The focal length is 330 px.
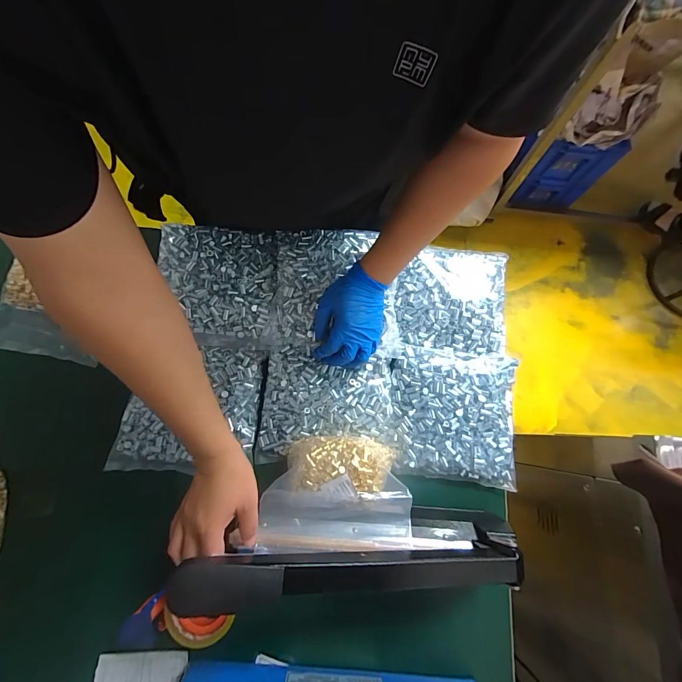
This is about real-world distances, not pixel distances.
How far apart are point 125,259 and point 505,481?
0.594 meters

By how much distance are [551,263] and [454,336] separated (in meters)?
1.167

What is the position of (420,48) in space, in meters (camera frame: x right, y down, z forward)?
(0.047, -0.174, 0.198)

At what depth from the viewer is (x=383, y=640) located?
1.592ft

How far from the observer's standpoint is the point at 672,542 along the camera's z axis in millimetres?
397

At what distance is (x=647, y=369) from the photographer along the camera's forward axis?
1.367 metres

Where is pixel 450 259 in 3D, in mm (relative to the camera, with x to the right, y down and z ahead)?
(199, -148, 604)

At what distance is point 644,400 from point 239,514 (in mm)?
1616

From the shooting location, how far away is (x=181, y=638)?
1.425ft

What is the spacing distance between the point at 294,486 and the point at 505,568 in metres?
0.273

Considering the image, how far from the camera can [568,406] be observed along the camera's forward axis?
4.198 feet

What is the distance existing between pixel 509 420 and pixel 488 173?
14.76 inches

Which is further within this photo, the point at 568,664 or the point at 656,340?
the point at 656,340

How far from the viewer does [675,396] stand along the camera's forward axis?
1.305 meters

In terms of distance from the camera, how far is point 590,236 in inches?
58.67

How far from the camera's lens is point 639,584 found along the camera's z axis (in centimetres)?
45.5

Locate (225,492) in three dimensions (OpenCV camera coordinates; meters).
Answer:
(-0.132, 0.173, 0.380)

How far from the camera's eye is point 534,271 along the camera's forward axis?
142.7 centimetres

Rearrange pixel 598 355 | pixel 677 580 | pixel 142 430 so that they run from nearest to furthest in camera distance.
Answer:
pixel 677 580 → pixel 142 430 → pixel 598 355

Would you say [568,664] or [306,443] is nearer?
[306,443]

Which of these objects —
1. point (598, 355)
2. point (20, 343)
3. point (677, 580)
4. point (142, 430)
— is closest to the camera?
point (677, 580)

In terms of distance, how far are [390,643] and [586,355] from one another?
1.307 m

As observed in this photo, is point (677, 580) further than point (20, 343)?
No
